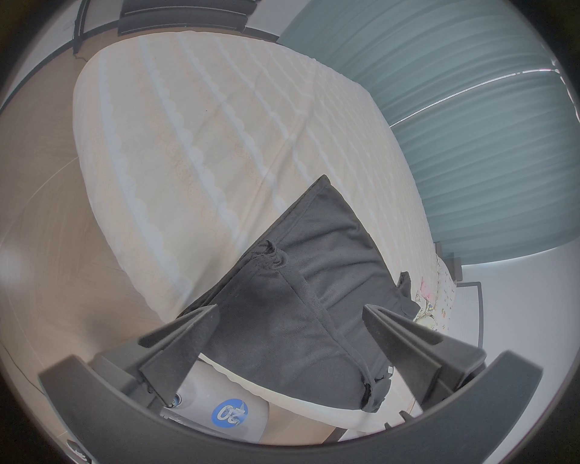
nearer to lens (the surface at (x=285, y=366) / the surface at (x=396, y=108)):
The surface at (x=285, y=366).
deeper object, the surface at (x=291, y=298) vs the surface at (x=383, y=314):
The surface at (x=291, y=298).
the surface at (x=301, y=348) minus the surface at (x=156, y=316) depth:
0.06 metres.
the surface at (x=317, y=374) z distance from camera:
0.17 metres.
